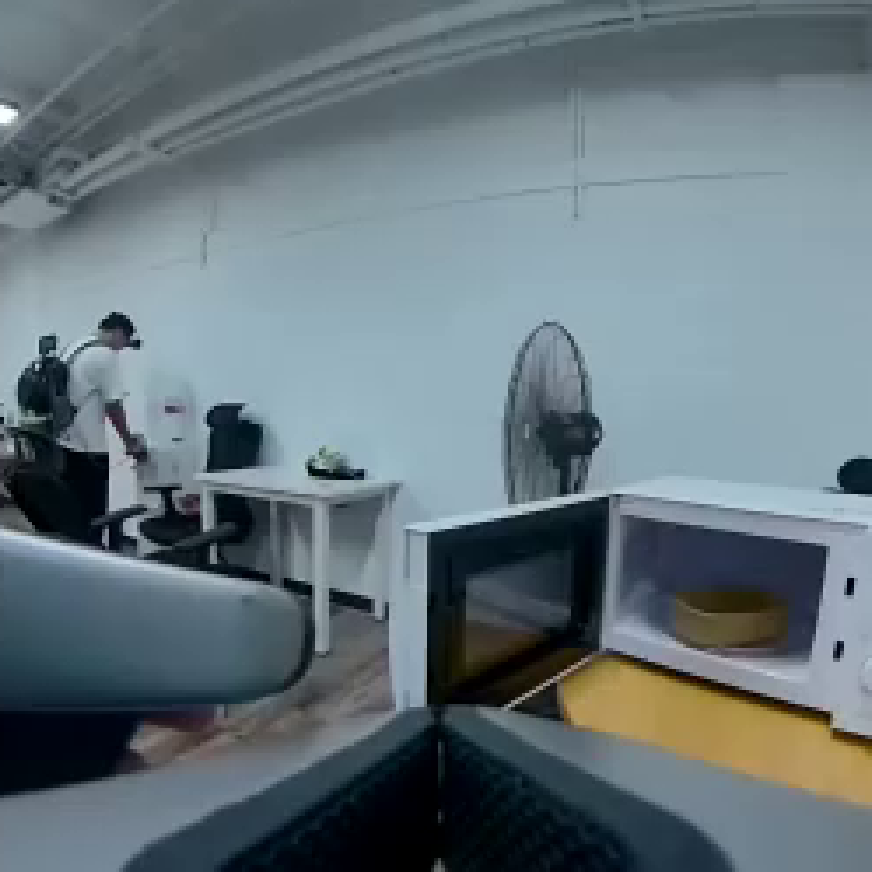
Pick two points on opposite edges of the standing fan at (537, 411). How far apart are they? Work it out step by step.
Actual size ≈ 31.0 cm
Opposite edges: (506, 411), (593, 411)
Size in pixels = 593 − 506 = 87 px
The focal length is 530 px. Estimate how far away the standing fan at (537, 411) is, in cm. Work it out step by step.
Distance = focal length × actual size / size in pixels = 530 × 31.0 / 87 = 188.9 cm
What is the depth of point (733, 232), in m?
1.923
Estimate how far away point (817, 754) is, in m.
0.458
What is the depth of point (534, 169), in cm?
228.5
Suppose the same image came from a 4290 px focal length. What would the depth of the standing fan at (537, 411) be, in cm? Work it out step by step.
Distance = focal length × actual size / size in pixels = 4290 × 31.0 / 87 = 1528.6 cm
